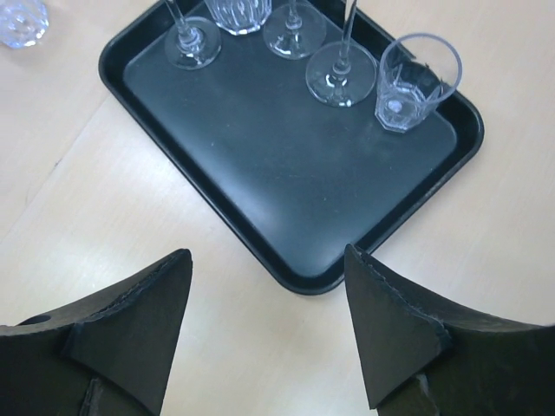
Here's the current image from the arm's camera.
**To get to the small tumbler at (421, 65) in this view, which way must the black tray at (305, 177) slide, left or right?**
right

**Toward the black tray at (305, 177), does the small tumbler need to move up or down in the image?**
down

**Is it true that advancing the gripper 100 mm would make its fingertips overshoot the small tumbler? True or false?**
false

